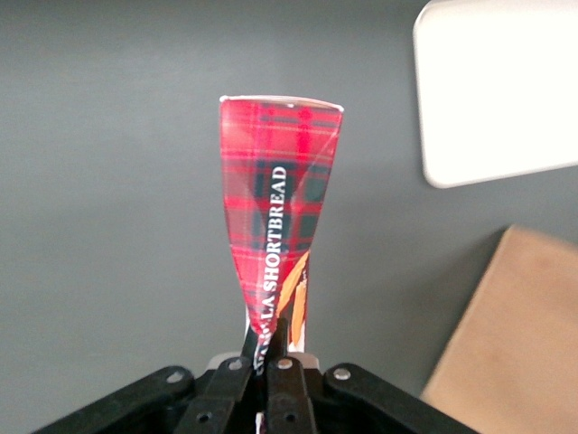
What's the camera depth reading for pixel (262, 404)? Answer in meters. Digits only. 0.125
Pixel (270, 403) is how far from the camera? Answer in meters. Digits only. 0.090
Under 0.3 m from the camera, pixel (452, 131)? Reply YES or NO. NO
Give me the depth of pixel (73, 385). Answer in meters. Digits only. 0.631
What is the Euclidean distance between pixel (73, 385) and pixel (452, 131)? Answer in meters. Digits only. 0.782
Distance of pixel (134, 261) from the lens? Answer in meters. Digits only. 0.575
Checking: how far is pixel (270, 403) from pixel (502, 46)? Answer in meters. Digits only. 0.607
